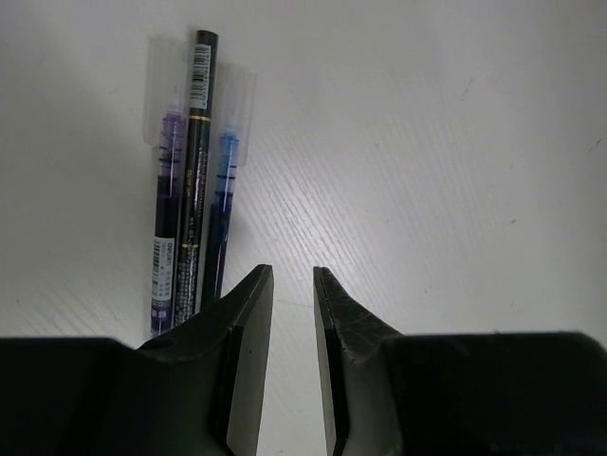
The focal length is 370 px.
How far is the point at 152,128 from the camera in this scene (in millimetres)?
162

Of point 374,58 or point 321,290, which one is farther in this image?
point 374,58

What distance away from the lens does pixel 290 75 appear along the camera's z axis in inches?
7.05

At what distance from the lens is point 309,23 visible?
6.97 inches

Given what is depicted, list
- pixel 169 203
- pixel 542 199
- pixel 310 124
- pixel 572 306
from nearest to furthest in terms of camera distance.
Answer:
pixel 169 203, pixel 310 124, pixel 542 199, pixel 572 306

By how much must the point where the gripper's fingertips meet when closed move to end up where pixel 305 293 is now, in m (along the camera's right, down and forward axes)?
(0.006, 0.017, 0.059)

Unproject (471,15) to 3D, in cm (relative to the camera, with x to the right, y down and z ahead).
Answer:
(9.4, -12.4, 20.9)

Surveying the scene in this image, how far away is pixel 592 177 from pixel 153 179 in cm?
30.8

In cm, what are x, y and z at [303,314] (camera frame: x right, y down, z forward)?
(-0.2, 4.6, 21.1)

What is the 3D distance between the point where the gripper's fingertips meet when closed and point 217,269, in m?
0.051

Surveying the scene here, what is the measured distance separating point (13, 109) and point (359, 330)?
0.156m

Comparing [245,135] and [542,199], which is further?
[542,199]

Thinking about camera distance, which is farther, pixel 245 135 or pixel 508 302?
pixel 508 302

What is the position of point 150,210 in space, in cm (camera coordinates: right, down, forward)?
(-7.1, -1.0, 16.9)

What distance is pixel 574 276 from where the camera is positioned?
0.297 m

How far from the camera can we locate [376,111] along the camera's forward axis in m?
0.200

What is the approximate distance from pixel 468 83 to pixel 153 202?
0.618 ft

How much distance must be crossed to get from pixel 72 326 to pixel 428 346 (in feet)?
0.592

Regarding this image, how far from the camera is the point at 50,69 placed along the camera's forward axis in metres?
0.144

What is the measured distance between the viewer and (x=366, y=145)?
0.202 metres

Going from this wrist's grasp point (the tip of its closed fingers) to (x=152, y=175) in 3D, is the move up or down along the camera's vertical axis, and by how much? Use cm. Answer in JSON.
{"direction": "up", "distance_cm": 4.2}

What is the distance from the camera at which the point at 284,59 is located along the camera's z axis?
0.578 feet

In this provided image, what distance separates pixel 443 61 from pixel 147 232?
0.184 meters

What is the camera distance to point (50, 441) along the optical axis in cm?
2.9

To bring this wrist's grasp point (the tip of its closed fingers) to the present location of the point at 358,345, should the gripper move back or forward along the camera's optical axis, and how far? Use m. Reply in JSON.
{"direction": "back", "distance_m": 0.078}

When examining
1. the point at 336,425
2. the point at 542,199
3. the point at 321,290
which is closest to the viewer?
the point at 336,425
